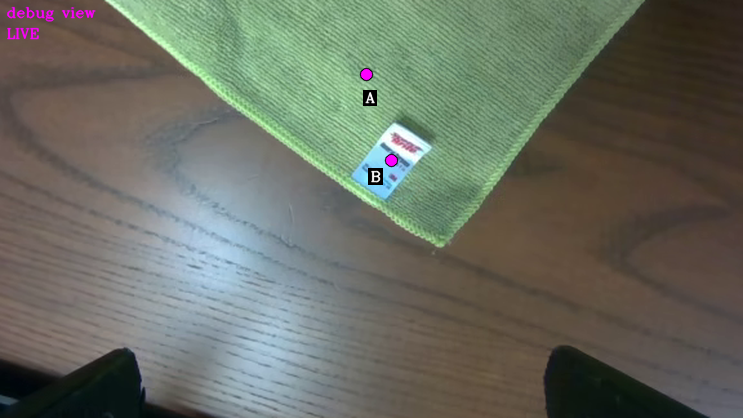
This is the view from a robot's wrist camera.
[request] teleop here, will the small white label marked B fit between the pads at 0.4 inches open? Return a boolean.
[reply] False
